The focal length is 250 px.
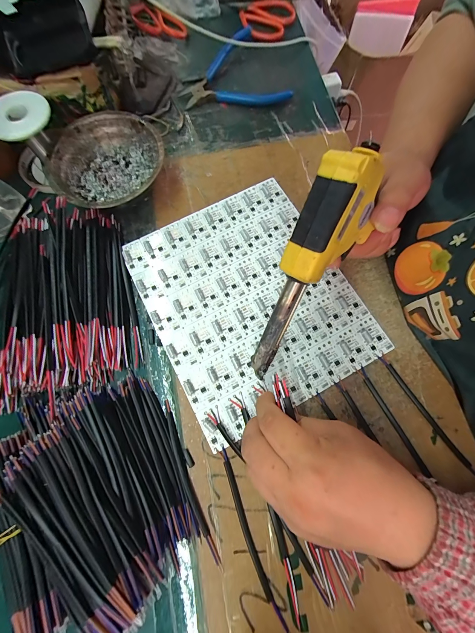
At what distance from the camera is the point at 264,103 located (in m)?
0.336

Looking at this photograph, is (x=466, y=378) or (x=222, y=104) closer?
(x=466, y=378)

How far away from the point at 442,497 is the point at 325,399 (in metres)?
0.098

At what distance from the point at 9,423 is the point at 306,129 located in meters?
0.471

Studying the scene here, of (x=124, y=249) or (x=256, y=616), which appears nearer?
(x=256, y=616)

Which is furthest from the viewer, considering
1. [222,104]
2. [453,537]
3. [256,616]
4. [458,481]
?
[222,104]

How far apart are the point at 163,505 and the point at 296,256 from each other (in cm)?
22.8

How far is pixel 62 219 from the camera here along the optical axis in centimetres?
26.1

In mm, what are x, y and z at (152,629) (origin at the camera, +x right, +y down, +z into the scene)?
(-68, 249, 197)

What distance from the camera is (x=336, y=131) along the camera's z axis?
32.4cm

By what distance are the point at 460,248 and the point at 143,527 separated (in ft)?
1.130

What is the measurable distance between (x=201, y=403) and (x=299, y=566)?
0.152 metres

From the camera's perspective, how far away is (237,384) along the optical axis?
0.794 ft

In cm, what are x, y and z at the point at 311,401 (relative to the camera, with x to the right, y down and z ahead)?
(7.0, 8.1, 23.7)

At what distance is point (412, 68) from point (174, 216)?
0.997 feet

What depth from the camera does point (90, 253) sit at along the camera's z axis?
0.268 metres

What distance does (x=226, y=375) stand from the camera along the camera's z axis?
24.4 centimetres

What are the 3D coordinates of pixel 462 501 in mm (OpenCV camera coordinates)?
(151, 124, 166)

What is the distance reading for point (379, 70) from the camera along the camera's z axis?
2.568ft

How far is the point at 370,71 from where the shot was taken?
0.772 meters

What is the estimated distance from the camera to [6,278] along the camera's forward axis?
270 millimetres

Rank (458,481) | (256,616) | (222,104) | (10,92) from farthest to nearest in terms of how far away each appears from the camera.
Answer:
(222,104), (10,92), (458,481), (256,616)

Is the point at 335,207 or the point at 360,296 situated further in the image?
the point at 360,296
